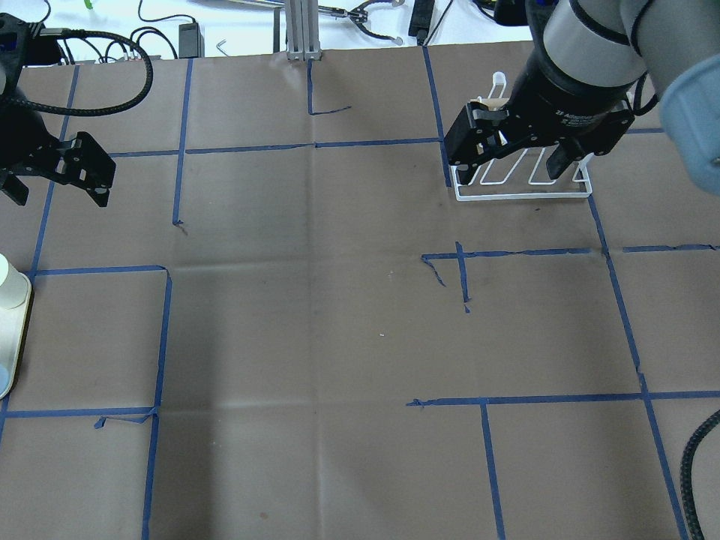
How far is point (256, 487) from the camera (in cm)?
74.3
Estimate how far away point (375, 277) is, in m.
0.868
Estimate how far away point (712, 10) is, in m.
0.236
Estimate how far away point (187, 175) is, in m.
0.974
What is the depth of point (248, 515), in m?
0.731
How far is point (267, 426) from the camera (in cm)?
77.8
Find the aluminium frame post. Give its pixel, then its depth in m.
(301, 16), 0.975 m
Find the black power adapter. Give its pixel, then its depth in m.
(192, 43), 1.194 m
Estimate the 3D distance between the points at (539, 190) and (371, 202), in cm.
29.2
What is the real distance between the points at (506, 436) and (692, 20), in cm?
63.0
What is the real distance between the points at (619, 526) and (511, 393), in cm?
21.0
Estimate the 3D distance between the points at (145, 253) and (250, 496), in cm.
43.4
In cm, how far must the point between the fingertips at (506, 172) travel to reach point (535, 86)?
15.4
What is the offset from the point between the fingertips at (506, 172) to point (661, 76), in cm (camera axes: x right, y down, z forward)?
-3.2, 0.3, -27.7
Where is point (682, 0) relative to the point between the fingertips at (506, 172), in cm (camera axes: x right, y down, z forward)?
-3.0, -2.8, -28.9
